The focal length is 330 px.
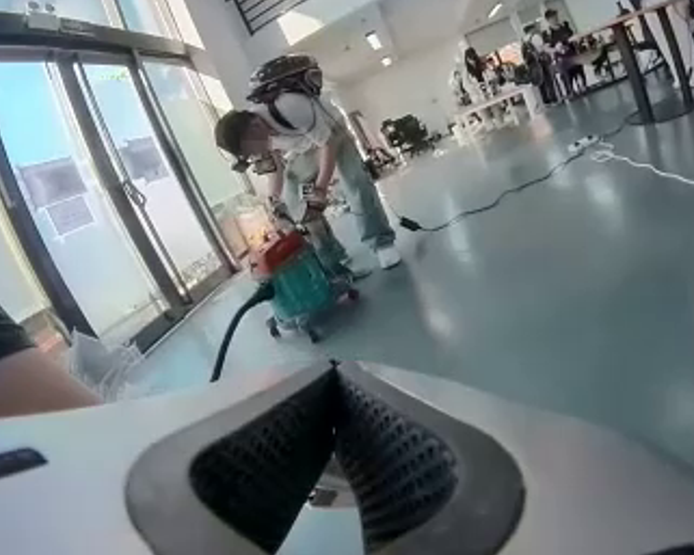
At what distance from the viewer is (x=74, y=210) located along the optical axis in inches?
71.93

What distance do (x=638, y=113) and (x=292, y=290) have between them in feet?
9.449

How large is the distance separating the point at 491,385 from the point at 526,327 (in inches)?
8.96

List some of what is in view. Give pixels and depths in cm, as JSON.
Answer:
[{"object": "vacuum cleaner", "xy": [303, 283], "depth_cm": 143.8}]

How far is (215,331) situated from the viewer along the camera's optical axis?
2032 mm

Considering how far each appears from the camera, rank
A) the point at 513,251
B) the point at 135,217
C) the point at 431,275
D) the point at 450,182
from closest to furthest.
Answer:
the point at 513,251, the point at 431,275, the point at 135,217, the point at 450,182

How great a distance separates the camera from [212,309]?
247.2 centimetres

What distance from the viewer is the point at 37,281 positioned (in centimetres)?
153.3

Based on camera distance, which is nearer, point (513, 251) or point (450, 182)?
point (513, 251)

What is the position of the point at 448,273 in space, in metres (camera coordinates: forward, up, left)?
(1.429, 0.011, -0.448)

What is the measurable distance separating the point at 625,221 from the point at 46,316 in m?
2.955

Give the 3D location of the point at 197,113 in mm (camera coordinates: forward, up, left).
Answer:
(3236, 1834, 1736)

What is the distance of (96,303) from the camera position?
1899 mm

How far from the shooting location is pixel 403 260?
1.774 m

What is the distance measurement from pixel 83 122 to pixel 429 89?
7340 millimetres

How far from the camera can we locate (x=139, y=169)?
7.876ft

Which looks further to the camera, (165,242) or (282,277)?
(165,242)

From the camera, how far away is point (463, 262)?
1445 millimetres
